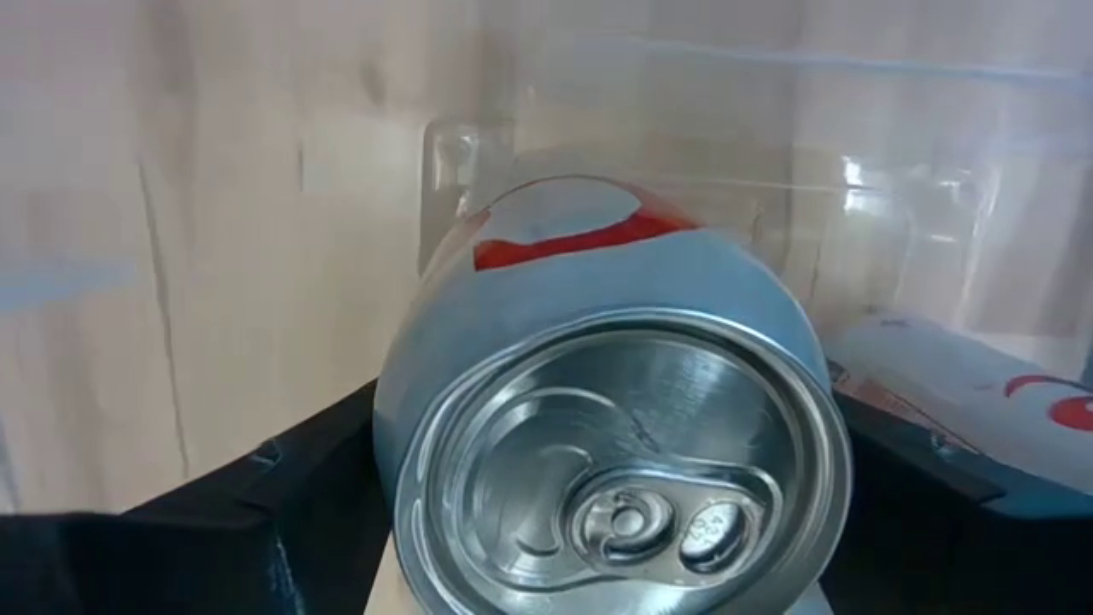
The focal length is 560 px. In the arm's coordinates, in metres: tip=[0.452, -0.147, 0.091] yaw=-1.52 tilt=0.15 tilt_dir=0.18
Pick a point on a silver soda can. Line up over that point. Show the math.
Silver soda can: pixel (612, 451)
Where the gripper would land: (596, 401)
Error right in the image ≈ 0.000 m
Error up in the image ≈ 0.006 m (as if seen from straight overhead; perspective puts the point's pixel below the landing spot)
Image right, in the arm's axes = (cos(yaw), sin(yaw)) = (cos(-1.52), sin(-1.52)) = (0.051, -0.999)
Image up, in the arm's axes = (-sin(yaw), cos(yaw)) = (0.999, 0.051)
Move = error right × image right + error up × image up = 0.000 × (0.051, -0.999) + 0.006 × (0.999, 0.051) = (0.006, 0.000) m
New position = tip + move = (0.452, -0.147) + (0.006, 0.000) = (0.458, -0.147) m
Distance to move = √(0.006² + 0.000²) = 0.006 m
Already lined up (within 0.02 m)? 0.006 < 0.02, so yes
